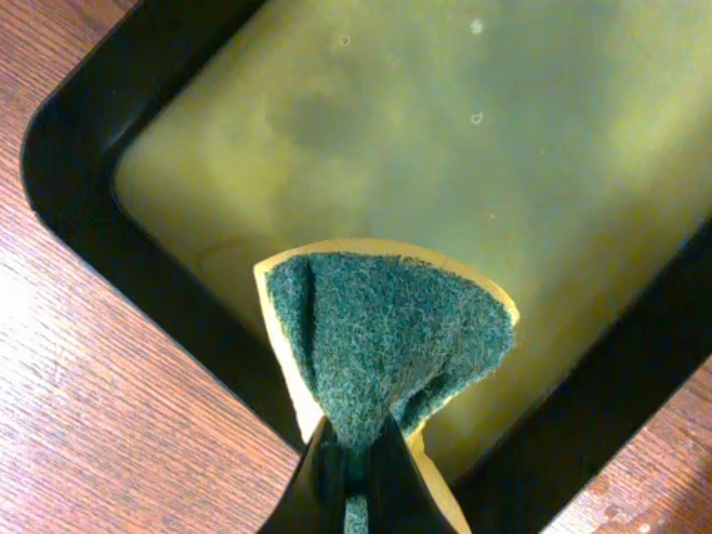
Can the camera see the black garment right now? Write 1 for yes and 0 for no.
0
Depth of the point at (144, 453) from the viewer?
I'd estimate 17.8 cm.
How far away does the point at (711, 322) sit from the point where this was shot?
14.8 cm or so.
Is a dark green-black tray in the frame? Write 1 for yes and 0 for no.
1
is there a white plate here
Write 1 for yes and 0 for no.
0
